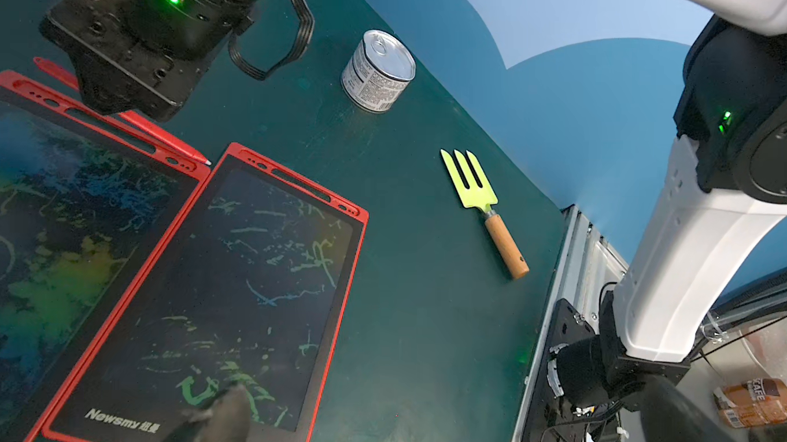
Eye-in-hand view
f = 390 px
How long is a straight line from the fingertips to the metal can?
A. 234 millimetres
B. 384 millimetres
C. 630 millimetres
B.

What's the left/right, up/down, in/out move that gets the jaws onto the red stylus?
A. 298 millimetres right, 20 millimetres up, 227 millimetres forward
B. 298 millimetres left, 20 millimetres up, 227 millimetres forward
B.

